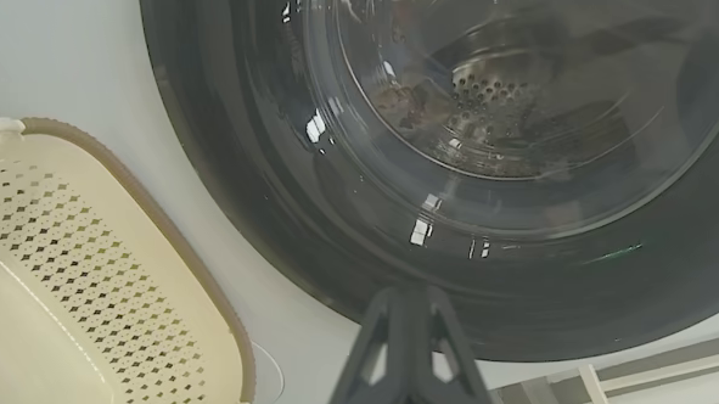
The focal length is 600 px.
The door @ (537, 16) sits 38.1cm from the camera.
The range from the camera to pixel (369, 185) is 43.9cm.
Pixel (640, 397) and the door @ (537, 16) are 133.1cm apart.
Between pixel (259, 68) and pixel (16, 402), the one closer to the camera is pixel (259, 68).
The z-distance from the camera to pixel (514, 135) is 41.9cm.
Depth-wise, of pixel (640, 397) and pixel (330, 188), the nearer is pixel (330, 188).
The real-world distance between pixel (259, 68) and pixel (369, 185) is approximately 11.3cm.
